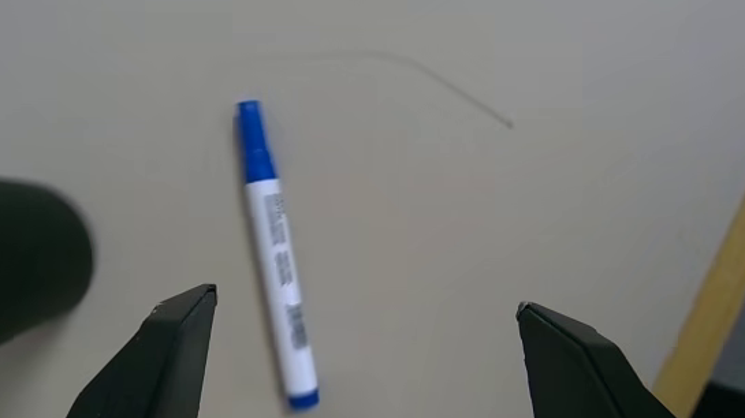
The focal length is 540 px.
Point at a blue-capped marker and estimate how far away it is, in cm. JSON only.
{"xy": [263, 186], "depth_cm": 22.1}
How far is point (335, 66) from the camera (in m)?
0.224
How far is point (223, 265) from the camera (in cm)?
24.0
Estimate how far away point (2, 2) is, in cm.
22.5
